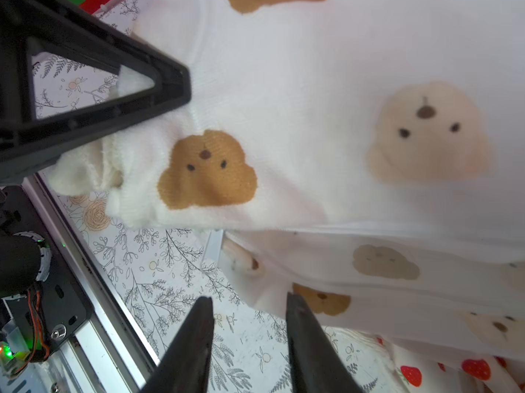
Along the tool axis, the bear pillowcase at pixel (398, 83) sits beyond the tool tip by 4 centimetres.
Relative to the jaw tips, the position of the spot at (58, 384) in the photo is lower.
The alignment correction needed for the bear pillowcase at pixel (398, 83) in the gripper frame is 6 centimetres right and 7 centimetres up.
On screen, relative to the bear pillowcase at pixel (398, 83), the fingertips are lower.
